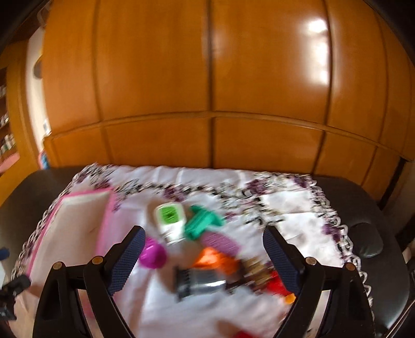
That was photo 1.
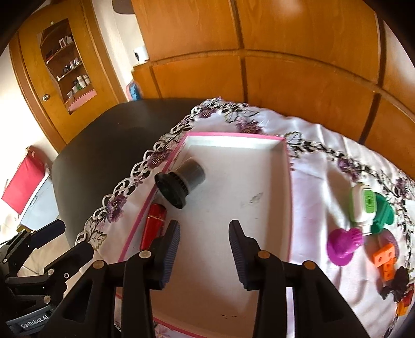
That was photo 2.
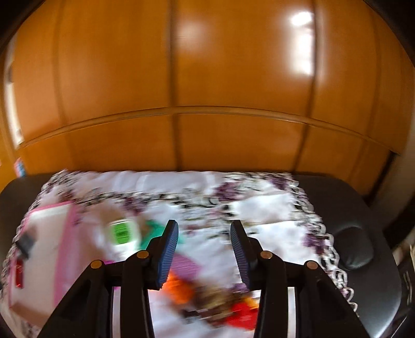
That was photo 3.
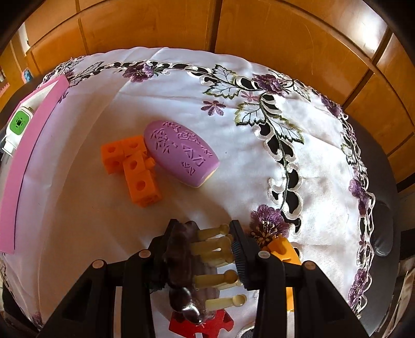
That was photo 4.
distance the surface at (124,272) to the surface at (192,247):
4.3 centimeters
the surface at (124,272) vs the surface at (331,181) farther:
The surface at (331,181)
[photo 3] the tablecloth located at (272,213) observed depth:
31.5 centimeters
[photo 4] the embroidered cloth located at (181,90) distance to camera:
18.1 centimeters
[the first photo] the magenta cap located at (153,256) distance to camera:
23.2 centimeters
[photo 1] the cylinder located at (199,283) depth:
17.6 centimeters
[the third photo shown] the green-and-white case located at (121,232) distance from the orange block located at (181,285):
12.6 centimeters
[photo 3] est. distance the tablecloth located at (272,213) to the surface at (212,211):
13.1 centimeters
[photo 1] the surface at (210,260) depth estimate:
21.5 centimeters
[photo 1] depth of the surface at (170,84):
38.4 centimeters
